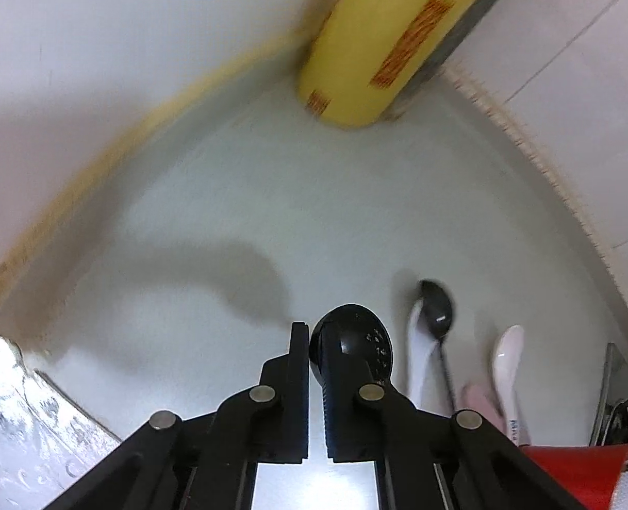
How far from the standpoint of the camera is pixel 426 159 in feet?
0.962

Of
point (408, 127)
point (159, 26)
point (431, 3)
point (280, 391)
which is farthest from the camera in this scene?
point (408, 127)

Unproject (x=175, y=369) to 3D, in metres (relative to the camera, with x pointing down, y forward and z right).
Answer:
(0.067, 0.164, -0.081)

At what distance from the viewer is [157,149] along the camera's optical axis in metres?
0.176

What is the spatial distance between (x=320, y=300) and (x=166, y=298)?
99 mm

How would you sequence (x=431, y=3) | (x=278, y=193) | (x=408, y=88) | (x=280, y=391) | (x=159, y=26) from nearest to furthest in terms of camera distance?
(x=280, y=391)
(x=159, y=26)
(x=431, y=3)
(x=278, y=193)
(x=408, y=88)

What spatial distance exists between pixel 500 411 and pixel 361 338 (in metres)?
0.198

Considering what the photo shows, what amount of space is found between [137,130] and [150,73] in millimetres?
34

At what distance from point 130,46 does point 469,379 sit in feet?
1.048

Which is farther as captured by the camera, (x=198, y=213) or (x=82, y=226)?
(x=198, y=213)

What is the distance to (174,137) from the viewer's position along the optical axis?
0.187m

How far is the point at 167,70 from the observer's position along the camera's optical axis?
0.469ft

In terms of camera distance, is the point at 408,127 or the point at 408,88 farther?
the point at 408,127

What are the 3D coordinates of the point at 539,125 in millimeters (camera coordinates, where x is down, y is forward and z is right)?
(-155, 287, 273)

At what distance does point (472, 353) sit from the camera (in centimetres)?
23.8

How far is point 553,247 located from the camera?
337 millimetres

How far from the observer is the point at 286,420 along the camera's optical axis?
7.5cm

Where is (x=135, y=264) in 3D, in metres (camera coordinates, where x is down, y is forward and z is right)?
(0.006, 0.175, -0.110)

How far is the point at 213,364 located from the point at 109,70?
0.548 feet

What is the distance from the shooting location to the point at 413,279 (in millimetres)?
239

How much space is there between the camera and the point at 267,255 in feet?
0.676

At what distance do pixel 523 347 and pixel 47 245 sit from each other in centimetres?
39.4
